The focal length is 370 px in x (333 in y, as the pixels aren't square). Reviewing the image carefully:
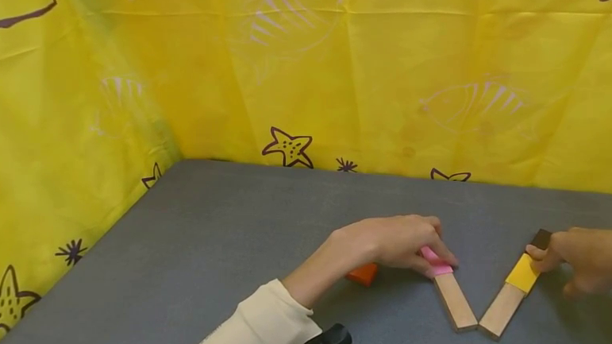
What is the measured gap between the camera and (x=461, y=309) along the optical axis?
0.415 metres

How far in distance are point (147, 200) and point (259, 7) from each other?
39.1cm

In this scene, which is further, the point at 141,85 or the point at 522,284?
the point at 141,85

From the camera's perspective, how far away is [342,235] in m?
0.401

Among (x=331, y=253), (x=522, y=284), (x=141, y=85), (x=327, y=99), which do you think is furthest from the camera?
(x=141, y=85)

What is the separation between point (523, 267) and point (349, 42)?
0.409m

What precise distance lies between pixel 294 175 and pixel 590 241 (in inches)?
18.11

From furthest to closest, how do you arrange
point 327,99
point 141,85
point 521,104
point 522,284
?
point 141,85
point 327,99
point 521,104
point 522,284

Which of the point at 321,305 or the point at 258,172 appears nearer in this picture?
the point at 321,305

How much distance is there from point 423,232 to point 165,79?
1.634 feet

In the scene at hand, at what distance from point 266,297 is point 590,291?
1.029ft

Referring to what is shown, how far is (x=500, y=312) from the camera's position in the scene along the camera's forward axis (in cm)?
40.5

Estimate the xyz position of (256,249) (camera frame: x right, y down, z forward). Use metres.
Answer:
(-0.069, 0.123, 0.554)

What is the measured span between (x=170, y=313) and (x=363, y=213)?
0.296 m

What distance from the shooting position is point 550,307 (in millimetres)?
412

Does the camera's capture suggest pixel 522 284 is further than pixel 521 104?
No

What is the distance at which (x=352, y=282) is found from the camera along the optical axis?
18.82 inches

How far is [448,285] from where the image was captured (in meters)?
0.444

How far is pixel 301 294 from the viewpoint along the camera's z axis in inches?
14.35

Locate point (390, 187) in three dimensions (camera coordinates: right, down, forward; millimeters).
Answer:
(147, 30, 630)

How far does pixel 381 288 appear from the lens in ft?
1.538

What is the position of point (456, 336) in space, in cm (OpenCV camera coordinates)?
(17.1, 20.8, 40.4)

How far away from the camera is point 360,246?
0.380 metres
